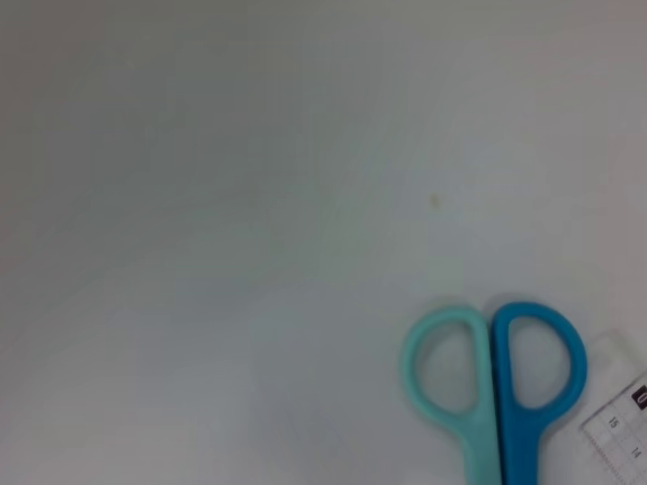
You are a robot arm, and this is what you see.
Pixel [392, 155] has a depth from the camera of 8.6in.
Between pixel [612, 219] and pixel [512, 123], the distance is 1.7in.
Along the camera's viewing axis, pixel [512, 123] is 8.5in out.
